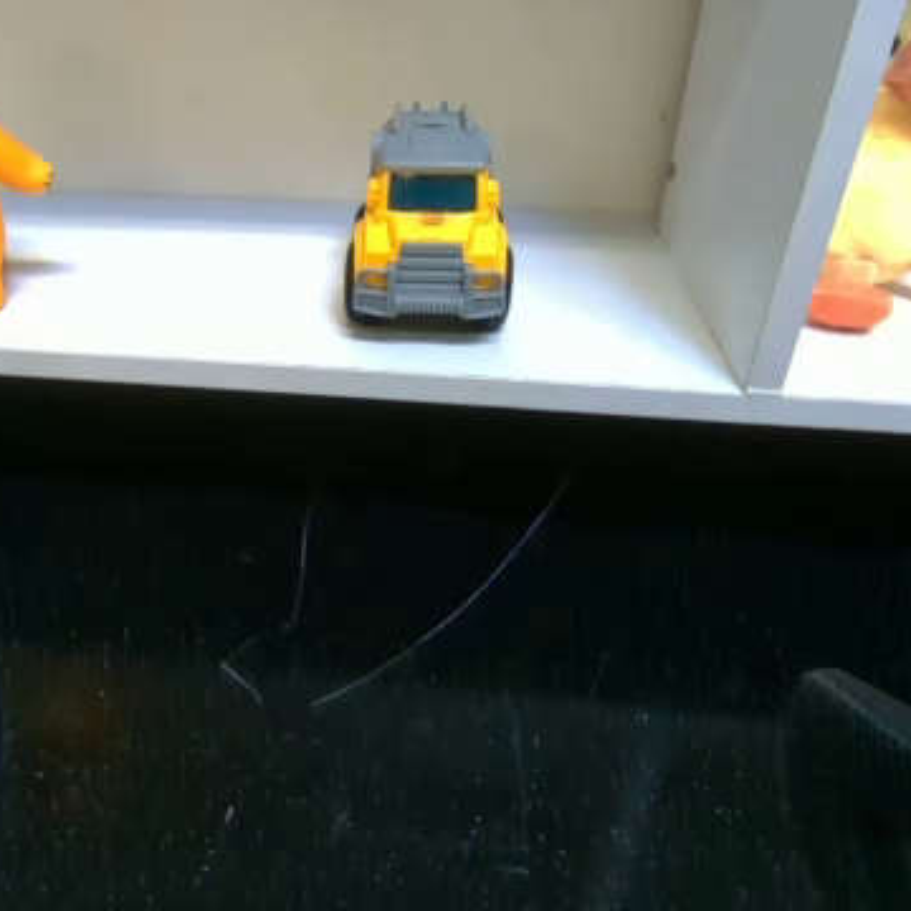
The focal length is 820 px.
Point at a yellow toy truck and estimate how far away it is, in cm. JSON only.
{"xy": [431, 254], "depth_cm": 29.0}
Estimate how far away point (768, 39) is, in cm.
28.4
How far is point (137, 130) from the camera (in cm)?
45.4
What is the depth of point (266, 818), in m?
0.250
